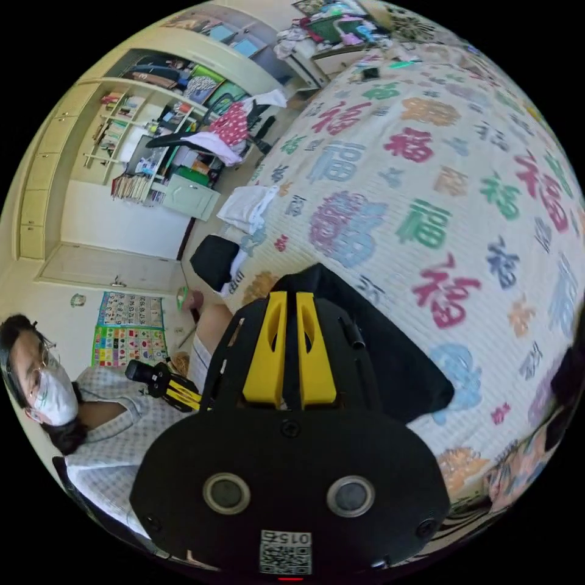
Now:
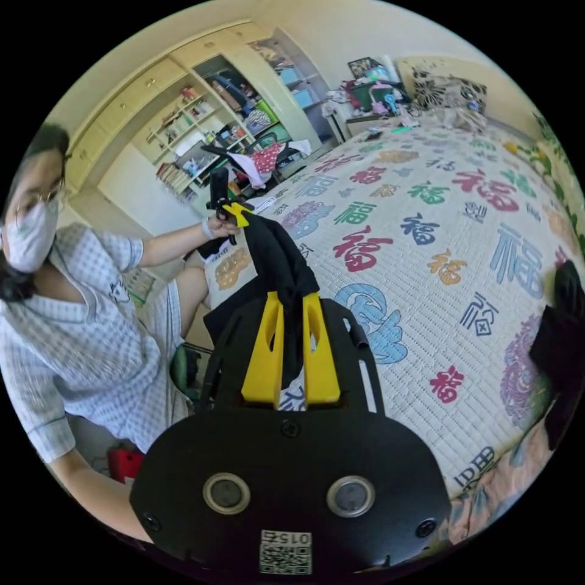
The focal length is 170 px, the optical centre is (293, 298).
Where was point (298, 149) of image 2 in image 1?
[269, 103]
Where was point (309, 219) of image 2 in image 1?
[355, 230]
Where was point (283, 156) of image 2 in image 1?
[253, 118]
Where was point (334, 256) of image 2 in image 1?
[416, 305]
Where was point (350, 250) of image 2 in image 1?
[435, 296]
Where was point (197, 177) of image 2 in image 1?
[156, 175]
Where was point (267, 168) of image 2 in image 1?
[238, 138]
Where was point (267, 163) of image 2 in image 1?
[236, 132]
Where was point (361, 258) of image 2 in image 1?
[450, 310]
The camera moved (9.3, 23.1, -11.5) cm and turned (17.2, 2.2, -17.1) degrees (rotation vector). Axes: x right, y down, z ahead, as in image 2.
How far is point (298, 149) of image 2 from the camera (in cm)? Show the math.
Match in image 1: (269, 103)
Lens distortion: too large to triangulate
Depth by eye: about 94.3 cm
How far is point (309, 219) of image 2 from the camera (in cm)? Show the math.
Match in image 1: (355, 230)
Lens distortion: small
Without the rotation = (355, 230) rotated by (-17.2, -2.2, 17.1) degrees = (353, 303)
Parallax in y = 303 - 219 = 84 px
Pixels from centre = 303 - 298 = 5 px
Depth = (focal length * move down - pixels from centre * move ahead) / parallax = (170 * 23.1 - 5 * (-11.5)) / 84 = (3927 - (-57.5)) / 84 = 3984.5 / 84 = 47.4 cm
